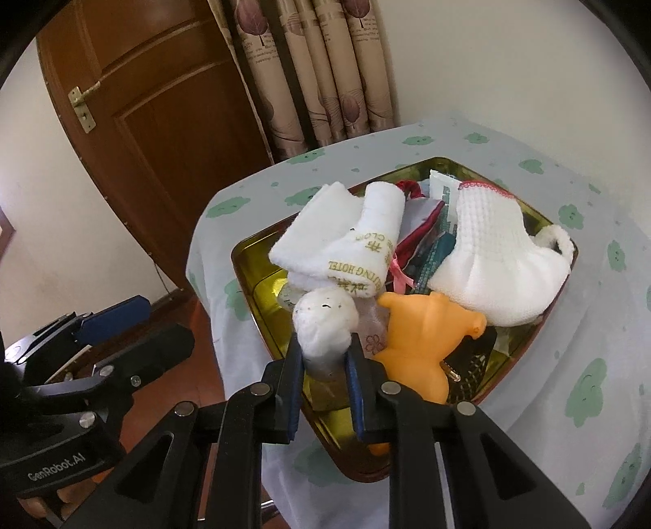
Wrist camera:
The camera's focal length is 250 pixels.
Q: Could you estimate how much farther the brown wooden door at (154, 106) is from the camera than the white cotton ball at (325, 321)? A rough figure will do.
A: about 391 mm
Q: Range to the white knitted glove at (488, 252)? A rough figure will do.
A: about 116 mm
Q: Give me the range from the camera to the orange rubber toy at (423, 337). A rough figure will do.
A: about 104 mm
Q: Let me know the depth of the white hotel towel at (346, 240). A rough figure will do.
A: about 132 mm
